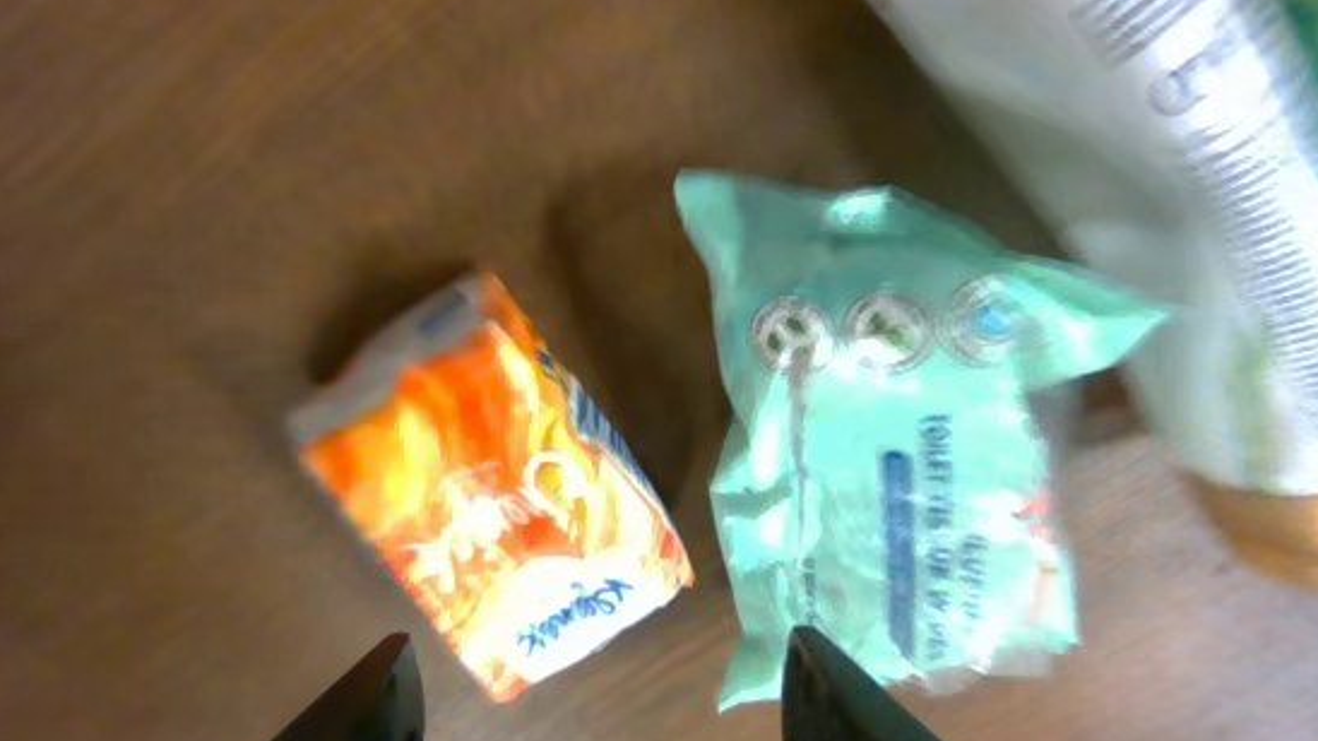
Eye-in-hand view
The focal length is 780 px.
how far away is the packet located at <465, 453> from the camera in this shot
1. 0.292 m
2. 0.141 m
2. 0.141 m
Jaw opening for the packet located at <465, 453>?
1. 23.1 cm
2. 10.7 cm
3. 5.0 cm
3. 5.0 cm
